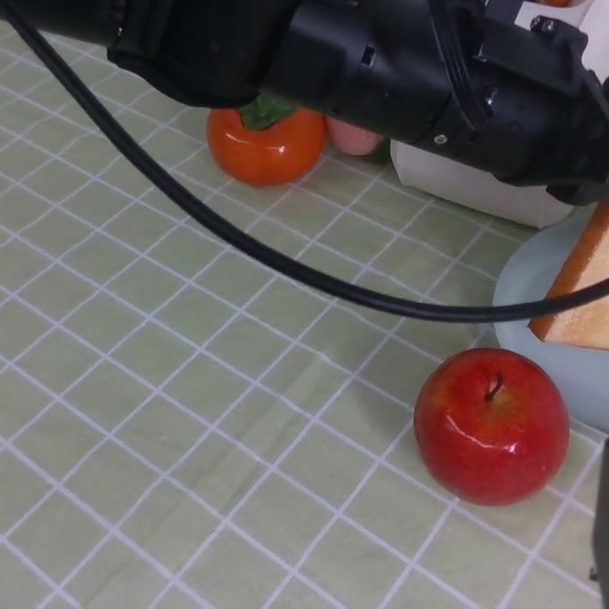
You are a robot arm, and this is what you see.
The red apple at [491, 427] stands 73 mm high.
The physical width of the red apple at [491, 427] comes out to 78 mm.
